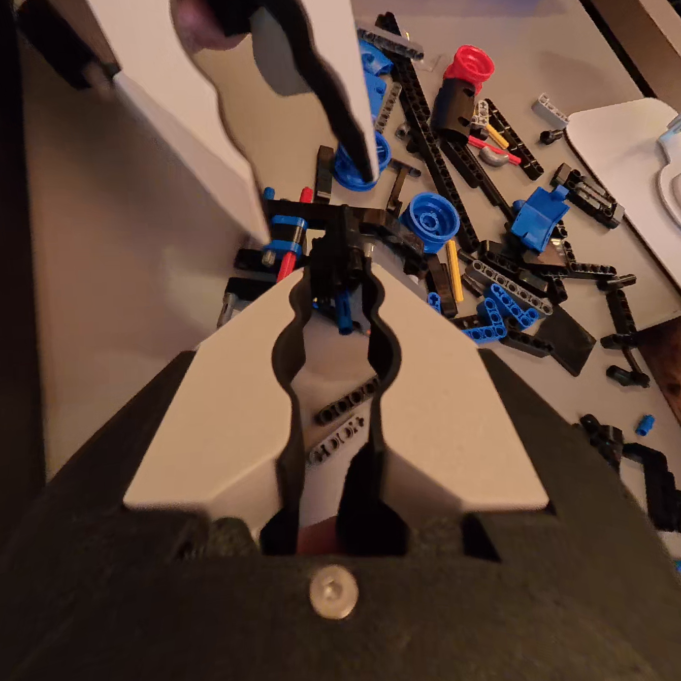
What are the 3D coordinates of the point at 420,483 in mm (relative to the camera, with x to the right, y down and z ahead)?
(13, 23, 70)

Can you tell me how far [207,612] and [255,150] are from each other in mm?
225

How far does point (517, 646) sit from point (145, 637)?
0.04m

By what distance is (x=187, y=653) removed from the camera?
0.05 meters

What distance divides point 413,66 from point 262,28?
182mm

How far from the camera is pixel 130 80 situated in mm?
110

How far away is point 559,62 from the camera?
0.35m

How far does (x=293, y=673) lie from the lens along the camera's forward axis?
1.81 inches

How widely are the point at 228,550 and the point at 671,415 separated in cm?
28.8

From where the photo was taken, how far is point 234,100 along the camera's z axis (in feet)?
0.75

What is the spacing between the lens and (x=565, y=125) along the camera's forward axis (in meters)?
0.31

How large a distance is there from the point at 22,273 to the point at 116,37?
0.10m

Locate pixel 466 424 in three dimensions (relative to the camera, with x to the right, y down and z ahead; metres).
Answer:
(0.024, 0.015, 0.078)

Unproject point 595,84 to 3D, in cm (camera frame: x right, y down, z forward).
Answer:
(23.5, -23.7, 36.0)

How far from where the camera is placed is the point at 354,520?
0.576 ft

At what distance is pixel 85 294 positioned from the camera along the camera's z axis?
0.565 ft

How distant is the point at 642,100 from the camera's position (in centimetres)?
36.5
